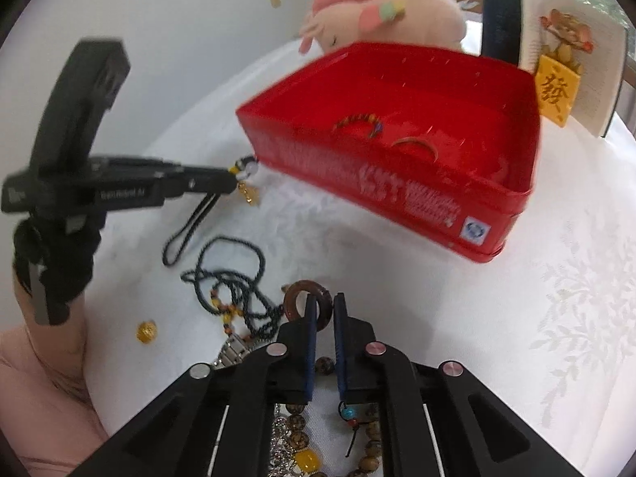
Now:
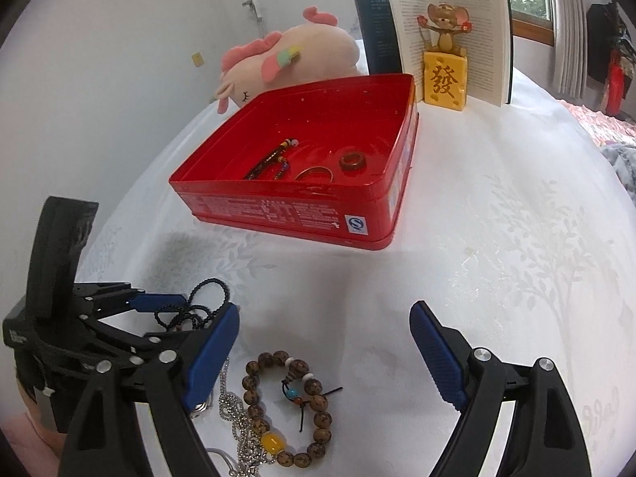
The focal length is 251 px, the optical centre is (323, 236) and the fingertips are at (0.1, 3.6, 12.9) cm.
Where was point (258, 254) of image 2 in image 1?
[335, 225]
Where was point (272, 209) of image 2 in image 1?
[372, 179]
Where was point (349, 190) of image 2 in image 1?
[489, 193]
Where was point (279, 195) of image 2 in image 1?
[392, 168]
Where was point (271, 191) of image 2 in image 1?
[380, 159]
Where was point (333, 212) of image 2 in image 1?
[455, 208]
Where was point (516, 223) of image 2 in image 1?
[602, 276]
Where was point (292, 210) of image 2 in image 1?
[401, 189]
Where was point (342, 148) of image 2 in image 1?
[445, 128]
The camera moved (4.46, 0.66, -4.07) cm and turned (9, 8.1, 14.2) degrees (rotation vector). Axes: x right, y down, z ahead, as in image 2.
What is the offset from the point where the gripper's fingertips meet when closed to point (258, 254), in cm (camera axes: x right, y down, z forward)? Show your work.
Same point in image 1: (335, 225)
Lens distortion: small
Without the rotation = (335, 225) rotated by (-9, -8.1, -14.2) degrees = (302, 266)
Disparity in x = 302 - 258 = 44 px
Pixels from centre = 302 - 323 = -21 px
Depth = (focal length × move right - pixels from centre × move ahead) / disparity = (251 × 4.46 - (-21) × (-4.07)) / 44 = (1119.46 - 85.47) / 44 = 1033.99 / 44 = 23.5 cm
Right of the camera = (x - centre x) × depth / focal length = (258 - 323) × 23.5 / 251 = -6.1 cm
Down from the camera = (y - centre y) × depth / focal length = (254 - 236) × 23.5 / 251 = 1.7 cm
Offset = (right, down, depth) - fingertips = (-6.1, 1.7, 23.5) - (0.1, 3.6, 12.9) = (-6.2, -1.9, 10.6) cm
Between the fingers? no
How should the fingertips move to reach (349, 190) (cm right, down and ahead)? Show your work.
Same point in image 1: (489, 193)
Lens distortion: too large to triangulate
Estimated depth ≈ 15.4 cm
Right of the camera = (x - centre x) × depth / focal length = (349 - 323) × 15.4 / 251 = 1.6 cm
Down from the camera = (y - centre y) × depth / focal length = (190 - 236) × 15.4 / 251 = -2.8 cm
Offset = (right, down, depth) - fingertips = (1.6, -2.8, 15.4) - (0.1, 3.6, 12.9) = (1.5, -6.4, 2.5) cm
Between the fingers? no
